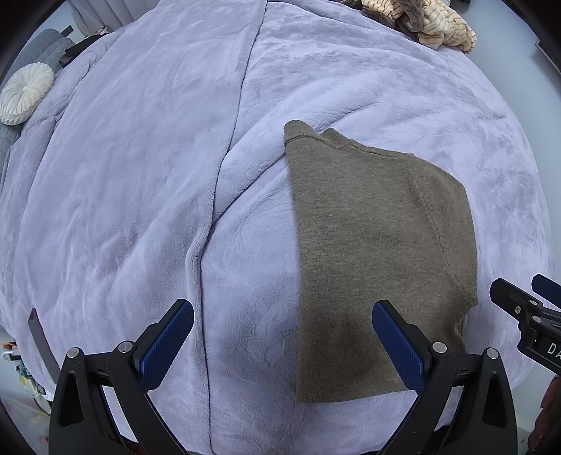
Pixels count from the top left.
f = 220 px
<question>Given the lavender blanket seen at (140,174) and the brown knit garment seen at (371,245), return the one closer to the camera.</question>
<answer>the brown knit garment</answer>
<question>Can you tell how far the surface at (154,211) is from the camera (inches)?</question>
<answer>9.6 inches</answer>
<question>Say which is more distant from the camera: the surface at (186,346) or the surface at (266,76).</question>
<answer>the surface at (266,76)</answer>
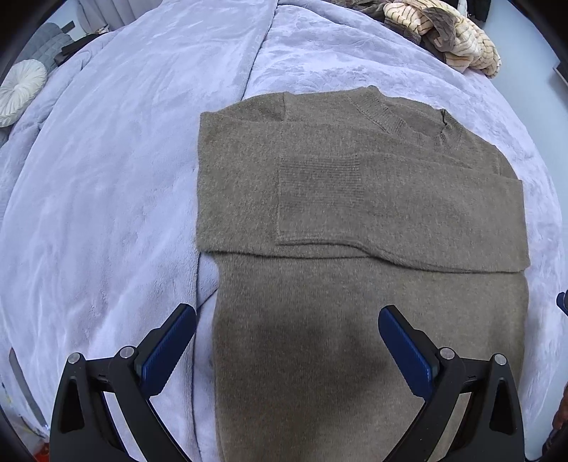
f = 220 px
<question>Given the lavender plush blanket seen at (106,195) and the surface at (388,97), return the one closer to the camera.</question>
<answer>the lavender plush blanket seen at (106,195)</answer>
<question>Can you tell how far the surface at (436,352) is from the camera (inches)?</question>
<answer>2.4 inches</answer>
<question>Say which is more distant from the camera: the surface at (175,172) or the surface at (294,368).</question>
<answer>the surface at (175,172)</answer>
